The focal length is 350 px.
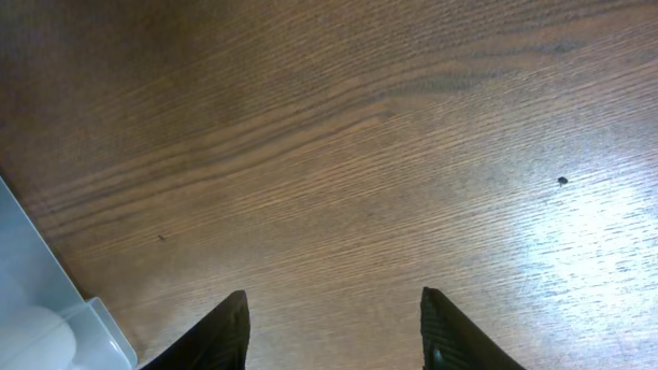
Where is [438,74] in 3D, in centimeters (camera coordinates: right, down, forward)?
(5.9, -6.0, 18.9)

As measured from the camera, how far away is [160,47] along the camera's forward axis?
20.6cm

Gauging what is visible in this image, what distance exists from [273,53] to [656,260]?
252mm

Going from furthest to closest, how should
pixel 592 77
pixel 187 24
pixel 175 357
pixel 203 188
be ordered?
1. pixel 203 188
2. pixel 187 24
3. pixel 592 77
4. pixel 175 357

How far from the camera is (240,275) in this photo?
9.68 inches

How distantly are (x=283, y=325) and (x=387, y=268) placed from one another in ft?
0.294

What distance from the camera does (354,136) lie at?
205 millimetres

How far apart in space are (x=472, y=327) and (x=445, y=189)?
0.143 meters

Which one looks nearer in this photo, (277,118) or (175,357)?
(175,357)

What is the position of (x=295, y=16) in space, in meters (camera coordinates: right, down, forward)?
(-0.019, -0.093, 0.190)

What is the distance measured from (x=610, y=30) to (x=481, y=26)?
0.202 feet

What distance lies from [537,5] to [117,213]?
286 millimetres

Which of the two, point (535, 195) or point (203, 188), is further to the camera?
point (203, 188)

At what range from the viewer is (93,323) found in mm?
270

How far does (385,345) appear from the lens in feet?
0.808

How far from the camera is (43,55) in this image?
218 mm

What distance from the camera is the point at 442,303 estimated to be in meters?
0.082

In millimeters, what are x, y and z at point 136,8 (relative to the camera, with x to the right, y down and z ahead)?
(-113, -104, 201)

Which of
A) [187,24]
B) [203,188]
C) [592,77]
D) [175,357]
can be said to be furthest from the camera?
[203,188]

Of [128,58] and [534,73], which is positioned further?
[128,58]

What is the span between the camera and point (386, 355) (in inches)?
9.79

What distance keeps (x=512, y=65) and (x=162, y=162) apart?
21.7 centimetres

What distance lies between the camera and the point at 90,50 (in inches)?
8.36
